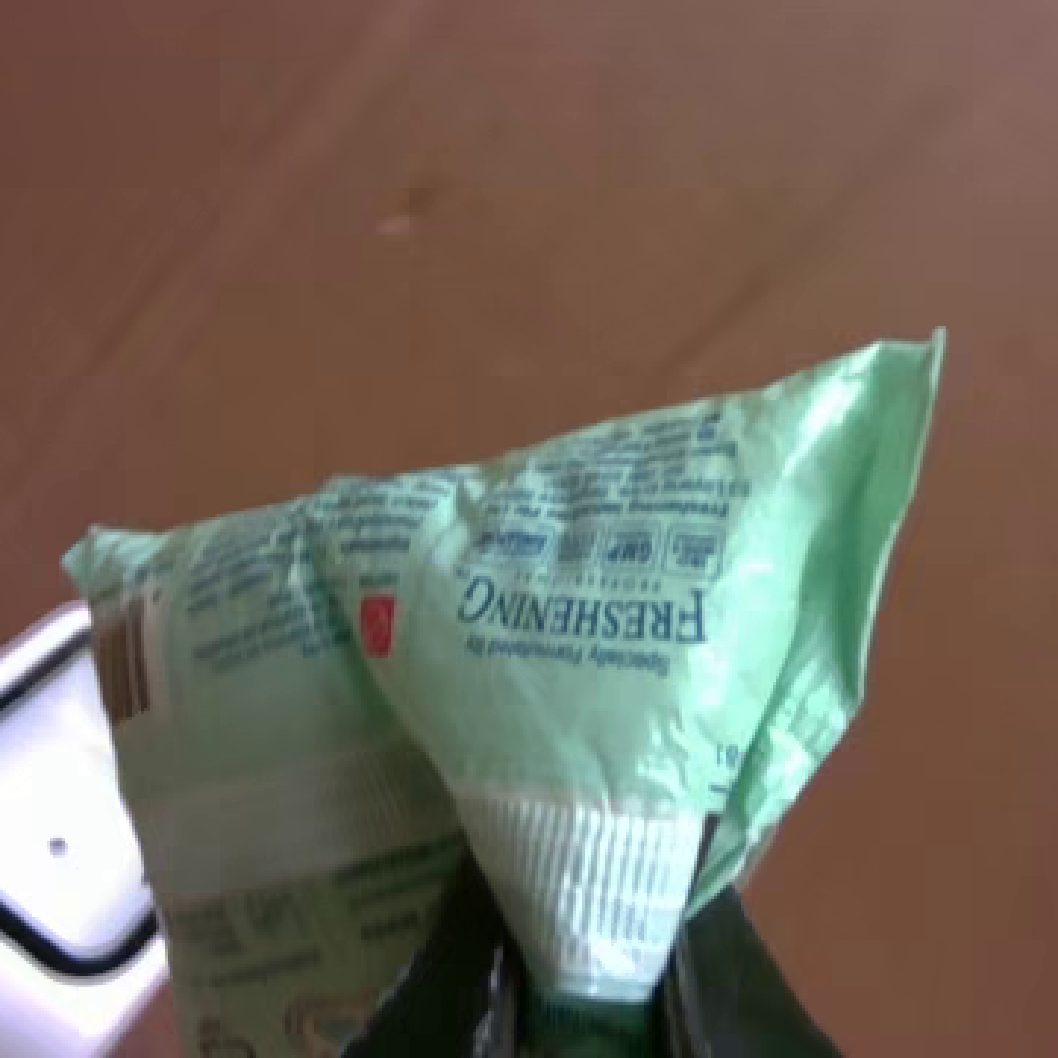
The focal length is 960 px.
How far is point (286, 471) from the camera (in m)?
0.342
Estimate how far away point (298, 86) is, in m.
0.297
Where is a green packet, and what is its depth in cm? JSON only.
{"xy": [521, 648], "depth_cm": 7.8}
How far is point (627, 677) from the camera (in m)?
0.075
